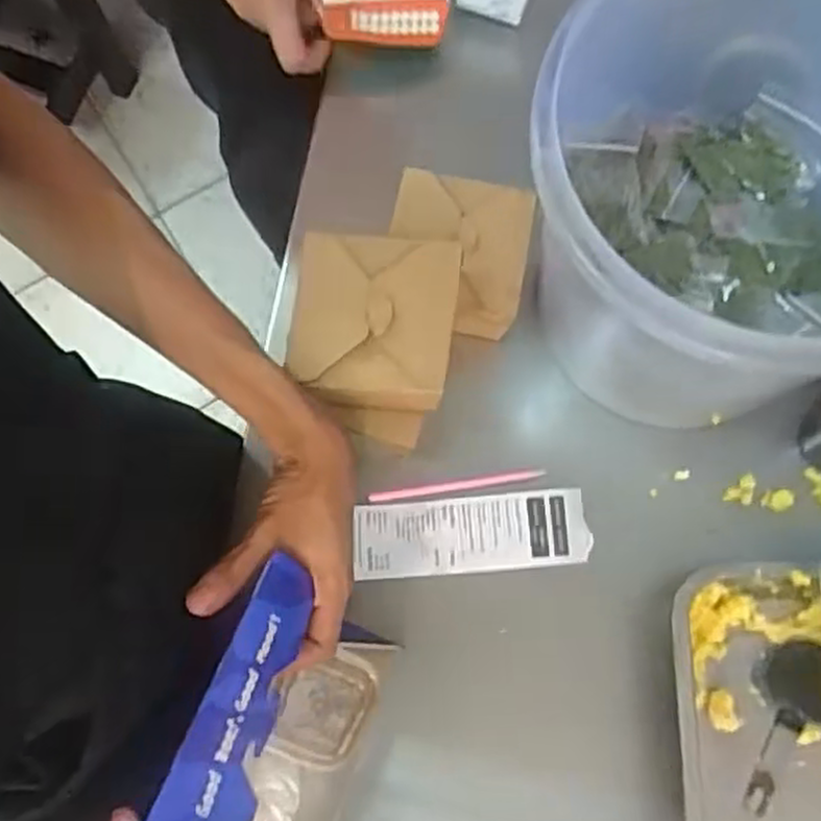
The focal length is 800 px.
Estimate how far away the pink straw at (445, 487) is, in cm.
61.4
